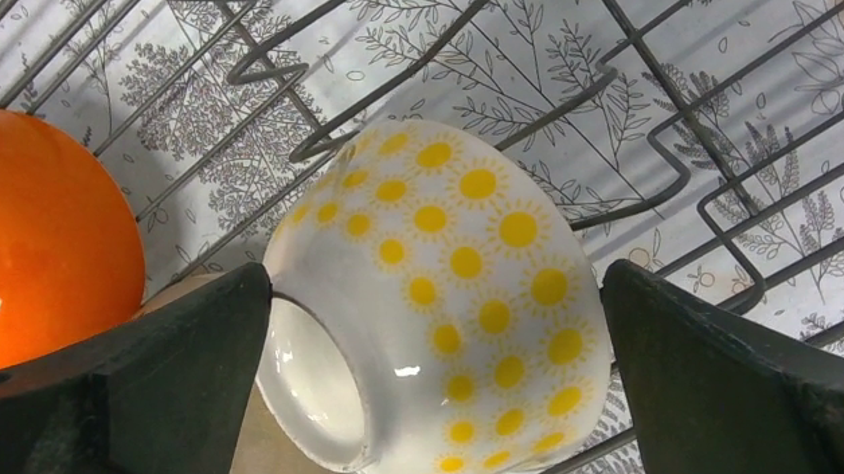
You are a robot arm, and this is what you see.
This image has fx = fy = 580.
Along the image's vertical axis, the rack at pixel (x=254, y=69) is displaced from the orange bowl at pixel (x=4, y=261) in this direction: up.
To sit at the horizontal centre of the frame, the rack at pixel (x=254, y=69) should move right.
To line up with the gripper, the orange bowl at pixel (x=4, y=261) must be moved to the right in this image.
